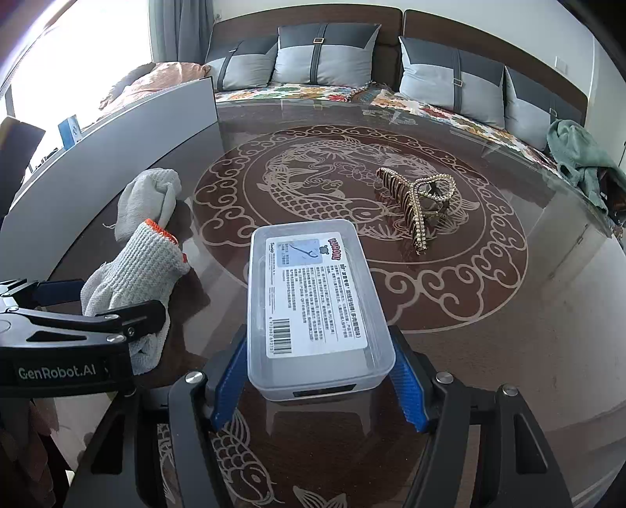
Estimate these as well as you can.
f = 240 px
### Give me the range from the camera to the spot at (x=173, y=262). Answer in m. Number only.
0.128

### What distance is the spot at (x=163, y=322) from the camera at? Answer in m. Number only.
0.120

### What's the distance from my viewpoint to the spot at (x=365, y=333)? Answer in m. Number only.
0.094

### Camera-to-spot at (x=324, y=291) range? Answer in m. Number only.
0.106

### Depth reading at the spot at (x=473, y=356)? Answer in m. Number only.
0.116

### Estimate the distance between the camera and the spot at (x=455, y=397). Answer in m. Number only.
0.061

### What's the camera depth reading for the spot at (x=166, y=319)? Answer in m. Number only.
0.125

